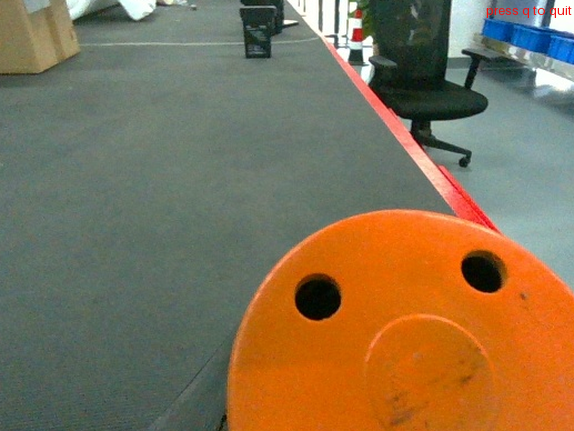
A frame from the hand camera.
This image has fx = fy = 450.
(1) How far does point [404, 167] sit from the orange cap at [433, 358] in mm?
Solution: approx 628 mm
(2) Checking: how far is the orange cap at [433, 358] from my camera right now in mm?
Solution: Somewhere near 70 mm.
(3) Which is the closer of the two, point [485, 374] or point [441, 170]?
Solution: point [485, 374]
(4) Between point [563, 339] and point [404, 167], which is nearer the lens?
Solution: Point [563, 339].
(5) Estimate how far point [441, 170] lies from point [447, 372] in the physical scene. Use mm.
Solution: About 640 mm, straight-line.
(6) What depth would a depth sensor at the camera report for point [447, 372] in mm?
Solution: Roughly 69 mm.
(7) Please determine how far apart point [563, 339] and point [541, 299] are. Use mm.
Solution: Just about 7 mm.
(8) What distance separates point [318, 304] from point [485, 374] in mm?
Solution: About 31 mm apart.
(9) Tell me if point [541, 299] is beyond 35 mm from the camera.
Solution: yes
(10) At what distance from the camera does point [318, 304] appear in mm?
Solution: 84 mm from the camera.
